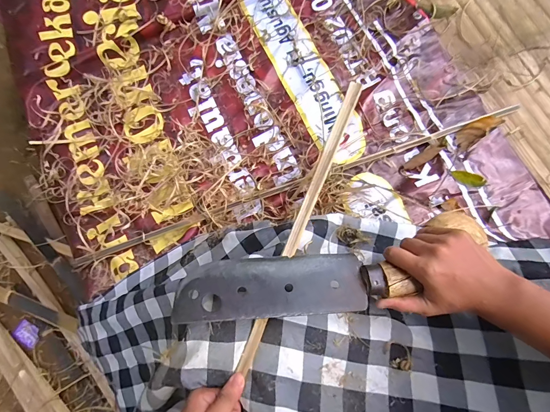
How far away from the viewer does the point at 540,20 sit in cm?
68.0

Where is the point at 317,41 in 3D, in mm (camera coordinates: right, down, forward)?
(91, -354, 671)

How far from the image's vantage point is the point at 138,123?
2.072ft

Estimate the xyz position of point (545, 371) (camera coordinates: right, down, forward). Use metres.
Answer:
(0.290, 0.178, 0.340)

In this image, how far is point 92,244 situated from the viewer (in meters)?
0.60

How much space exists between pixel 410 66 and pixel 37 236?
1.10 metres

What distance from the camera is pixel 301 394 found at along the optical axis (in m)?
0.35

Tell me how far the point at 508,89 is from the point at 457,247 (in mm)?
488

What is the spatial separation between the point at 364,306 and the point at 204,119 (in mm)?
482

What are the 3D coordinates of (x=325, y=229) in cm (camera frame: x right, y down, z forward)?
(7.5, 3.4, 46.7)

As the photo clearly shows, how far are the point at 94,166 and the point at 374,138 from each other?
0.56m

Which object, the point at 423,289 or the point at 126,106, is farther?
the point at 126,106

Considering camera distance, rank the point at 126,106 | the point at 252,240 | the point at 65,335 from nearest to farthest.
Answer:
the point at 252,240 < the point at 126,106 < the point at 65,335

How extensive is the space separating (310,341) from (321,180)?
7.59 inches

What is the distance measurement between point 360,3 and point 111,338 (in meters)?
0.82

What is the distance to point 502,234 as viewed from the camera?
56.1 centimetres

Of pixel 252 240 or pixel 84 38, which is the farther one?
pixel 84 38

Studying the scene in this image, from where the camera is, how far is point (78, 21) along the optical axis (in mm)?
683

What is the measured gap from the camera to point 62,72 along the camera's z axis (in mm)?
631

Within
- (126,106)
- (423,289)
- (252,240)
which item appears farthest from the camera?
(126,106)

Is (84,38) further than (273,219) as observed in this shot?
Yes

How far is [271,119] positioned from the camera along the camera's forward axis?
2.024ft

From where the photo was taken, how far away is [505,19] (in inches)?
27.12
